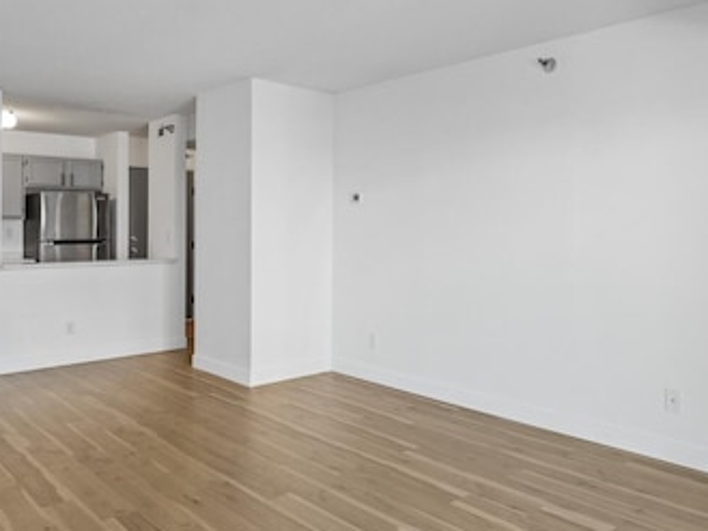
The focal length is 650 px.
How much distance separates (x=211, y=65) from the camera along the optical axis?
4517 mm

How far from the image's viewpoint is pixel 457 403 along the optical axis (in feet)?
15.3

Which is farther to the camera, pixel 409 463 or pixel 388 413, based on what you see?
pixel 388 413

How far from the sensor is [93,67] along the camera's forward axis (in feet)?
14.8

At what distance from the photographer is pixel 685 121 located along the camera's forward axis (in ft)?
11.2

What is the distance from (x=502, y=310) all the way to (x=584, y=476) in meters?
1.23

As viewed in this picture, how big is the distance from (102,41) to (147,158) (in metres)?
4.11

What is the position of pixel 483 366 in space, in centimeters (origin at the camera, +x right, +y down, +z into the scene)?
(88, 67, 449)

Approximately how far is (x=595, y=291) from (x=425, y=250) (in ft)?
4.47

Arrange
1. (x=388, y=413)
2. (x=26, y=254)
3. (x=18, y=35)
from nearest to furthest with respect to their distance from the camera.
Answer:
1. (x=18, y=35)
2. (x=388, y=413)
3. (x=26, y=254)

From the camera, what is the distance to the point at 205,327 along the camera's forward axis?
5644mm

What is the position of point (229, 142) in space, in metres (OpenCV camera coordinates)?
(-1.03, -1.02, 5.22)

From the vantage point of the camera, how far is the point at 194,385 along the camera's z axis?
517 centimetres

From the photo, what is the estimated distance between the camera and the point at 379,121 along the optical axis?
16.9 feet

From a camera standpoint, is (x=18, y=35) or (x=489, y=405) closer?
(x=18, y=35)

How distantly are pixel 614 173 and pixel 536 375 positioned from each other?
4.43 feet

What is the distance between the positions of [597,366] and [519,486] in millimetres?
990

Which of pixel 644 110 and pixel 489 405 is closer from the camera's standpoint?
pixel 644 110

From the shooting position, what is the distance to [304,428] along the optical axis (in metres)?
4.13

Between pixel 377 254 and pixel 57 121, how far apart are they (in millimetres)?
4093

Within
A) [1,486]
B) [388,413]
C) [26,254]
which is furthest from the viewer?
[26,254]

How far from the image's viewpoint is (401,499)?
3095 mm

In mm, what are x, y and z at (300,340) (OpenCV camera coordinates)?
(-454, 614, 5482)
